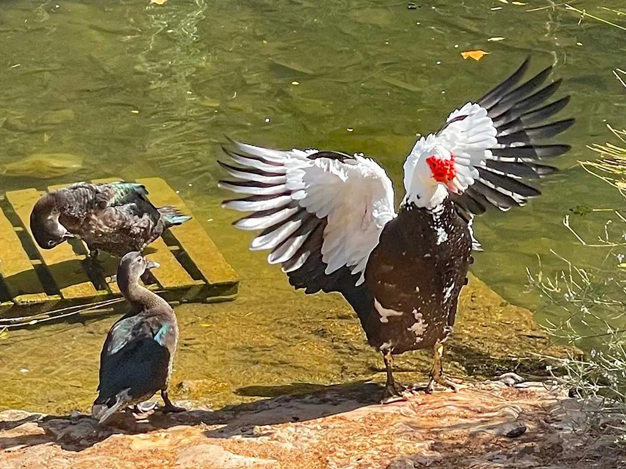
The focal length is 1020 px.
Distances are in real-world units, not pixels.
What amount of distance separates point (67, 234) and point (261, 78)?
2.93m

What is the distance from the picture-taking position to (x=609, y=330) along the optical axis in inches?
129

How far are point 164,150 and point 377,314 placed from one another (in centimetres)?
350

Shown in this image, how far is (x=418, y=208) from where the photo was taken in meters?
4.14

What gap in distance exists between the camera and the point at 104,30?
378 inches

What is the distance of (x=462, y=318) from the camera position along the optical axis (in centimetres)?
563

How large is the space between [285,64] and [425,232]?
4.98m

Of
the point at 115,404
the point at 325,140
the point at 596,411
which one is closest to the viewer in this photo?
the point at 596,411

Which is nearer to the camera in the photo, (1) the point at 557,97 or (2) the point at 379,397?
(2) the point at 379,397

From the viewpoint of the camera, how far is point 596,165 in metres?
3.26

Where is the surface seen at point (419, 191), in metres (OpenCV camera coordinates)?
(0.43, -0.17, 4.10)

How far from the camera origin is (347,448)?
3.87 metres

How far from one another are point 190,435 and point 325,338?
4.80 ft

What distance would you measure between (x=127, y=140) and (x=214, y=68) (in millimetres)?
1467

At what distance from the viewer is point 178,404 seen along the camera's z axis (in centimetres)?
473

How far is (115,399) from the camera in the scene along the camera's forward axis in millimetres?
4140

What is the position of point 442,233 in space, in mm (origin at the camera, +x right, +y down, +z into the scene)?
(529, -4, 4163)

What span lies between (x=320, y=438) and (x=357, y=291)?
2.80 ft

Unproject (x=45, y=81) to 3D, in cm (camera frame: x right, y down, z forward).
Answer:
(-225, -129, 857)

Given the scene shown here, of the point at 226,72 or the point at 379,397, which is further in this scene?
the point at 226,72

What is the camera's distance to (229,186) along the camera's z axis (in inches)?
170

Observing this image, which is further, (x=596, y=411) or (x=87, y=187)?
(x=87, y=187)

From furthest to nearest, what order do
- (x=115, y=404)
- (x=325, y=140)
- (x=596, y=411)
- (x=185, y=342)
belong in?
(x=325, y=140), (x=185, y=342), (x=115, y=404), (x=596, y=411)
